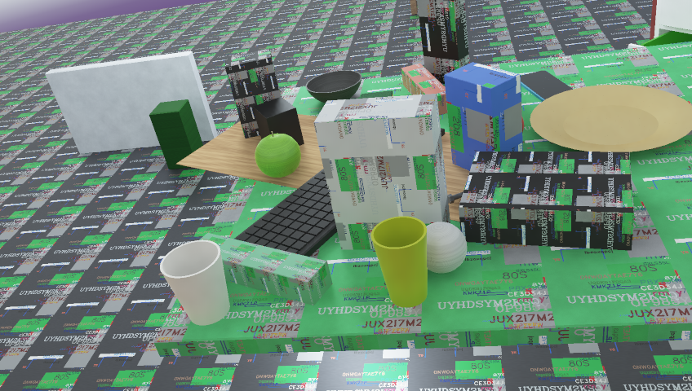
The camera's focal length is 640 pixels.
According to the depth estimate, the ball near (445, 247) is 79.4 centimeters from the camera.
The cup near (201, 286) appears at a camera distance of 78.6 centimeters.
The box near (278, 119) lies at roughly 118.9 centimeters from the camera.
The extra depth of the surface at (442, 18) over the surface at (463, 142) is 26.5 centimeters.
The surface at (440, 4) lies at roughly 127.6 centimeters from the camera.
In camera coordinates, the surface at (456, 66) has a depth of 132.4 centimeters.
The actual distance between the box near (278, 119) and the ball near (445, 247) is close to 51.1 centimeters.
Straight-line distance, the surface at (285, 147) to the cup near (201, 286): 37.0 centimeters.
